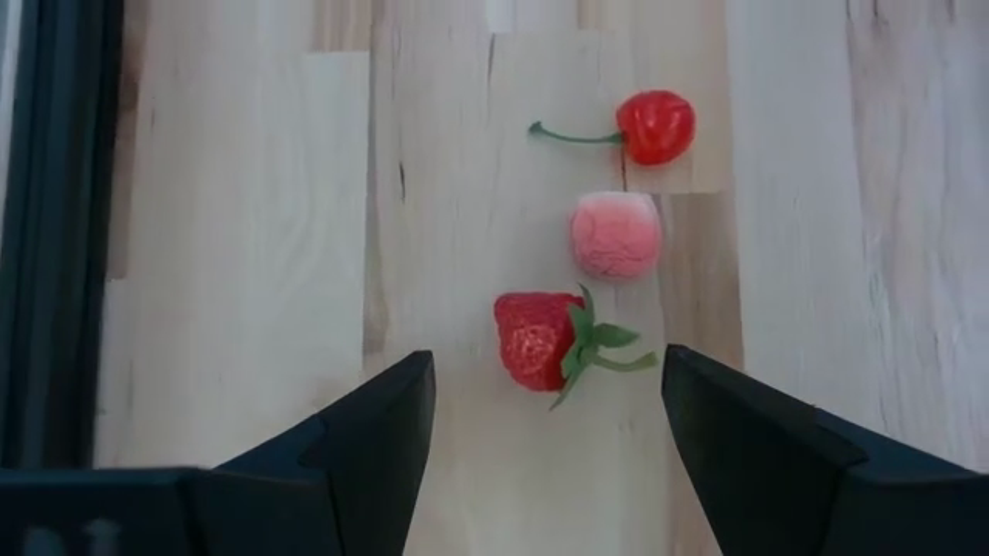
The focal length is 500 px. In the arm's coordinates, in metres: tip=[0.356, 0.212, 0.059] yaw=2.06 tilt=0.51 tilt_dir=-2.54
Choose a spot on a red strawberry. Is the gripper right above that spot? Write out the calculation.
Red strawberry: pixel (540, 340)
Spot straight below the gripper: (543, 369)
Error right in the picture ≈ -0.002 m
Error up in the picture ≈ 0.008 m
Picture right, in the arm's axes = (cos(yaw), sin(yaw)) = (cos(2.06), sin(2.06)) = (-0.470, 0.883)
Picture up, in the arm's axes = (-sin(yaw), cos(yaw)) = (-0.883, -0.470)
Move = error right × picture right + error up × picture up = -0.002 × (-0.470, 0.883) + 0.008 × (-0.883, -0.470) = (-0.006, -0.006) m
Target = tip + move = (0.356, 0.212) + (-0.006, -0.006) = (0.350, 0.206) m
Length of the move = √((-0.006)² + (-0.006)²) = 0.008 m
Lined up (within 0.02 m)? 0.008 < 0.02, so yes
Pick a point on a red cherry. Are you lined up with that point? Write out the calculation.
Red cherry: pixel (657, 127)
Spot straight below the gripper: (543, 369)
Error right in the picture ≈ 0.038 m
Error up in the picture ≈ 0.076 m
Picture right, in the arm's axes = (cos(yaw), sin(yaw)) = (cos(2.06), sin(2.06)) = (-0.470, 0.883)
Picture up, in the arm's axes = (-sin(yaw), cos(yaw)) = (-0.883, -0.470)
Move = error right × picture right + error up × picture up = 0.038 × (-0.470, 0.883) + 0.076 × (-0.883, -0.470) = (-0.085, -0.002) m
Target = tip + move = (0.356, 0.212) + (-0.085, -0.002) = (0.271, 0.210) m
Length of the move = √((-0.085)² + (-0.002)²) = 0.085 m
Lined up (within 0.02 m)? 0.085 ≥ 0.02, so no
